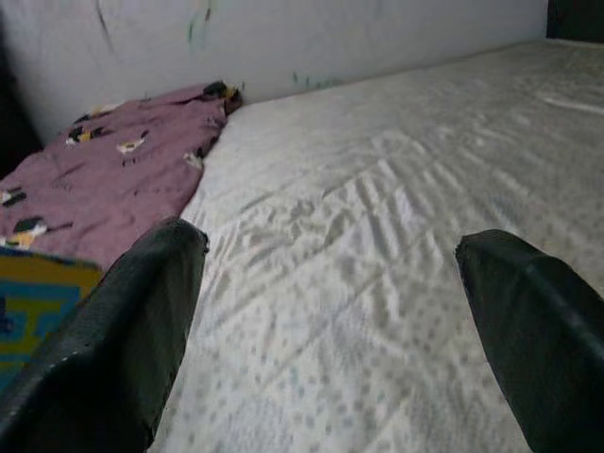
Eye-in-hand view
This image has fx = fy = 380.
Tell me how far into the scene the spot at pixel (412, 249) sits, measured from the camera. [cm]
45.6 cm.
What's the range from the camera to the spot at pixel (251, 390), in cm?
33.3 cm.
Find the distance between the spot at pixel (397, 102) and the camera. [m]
1.016 m.
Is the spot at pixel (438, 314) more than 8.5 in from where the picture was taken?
Yes.
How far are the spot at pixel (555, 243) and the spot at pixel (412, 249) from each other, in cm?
14.8 cm.
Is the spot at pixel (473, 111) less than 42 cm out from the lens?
No.
